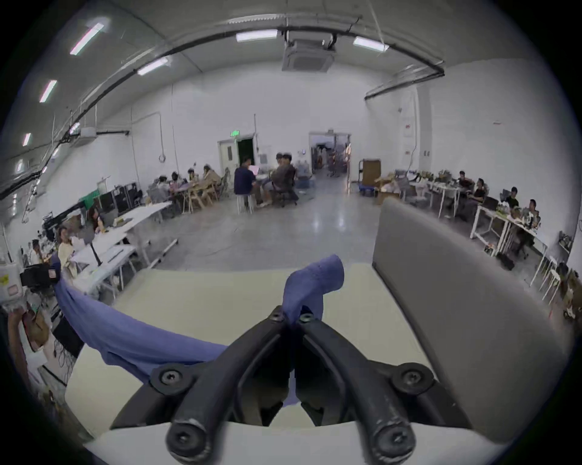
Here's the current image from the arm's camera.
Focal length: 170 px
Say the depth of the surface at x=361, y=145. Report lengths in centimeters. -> 597.9
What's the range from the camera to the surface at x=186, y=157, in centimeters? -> 570.2
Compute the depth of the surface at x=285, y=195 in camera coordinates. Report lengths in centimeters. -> 441.2
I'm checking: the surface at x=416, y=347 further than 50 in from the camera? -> No
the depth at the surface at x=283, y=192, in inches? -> 161.6
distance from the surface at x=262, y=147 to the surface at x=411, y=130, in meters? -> 6.034
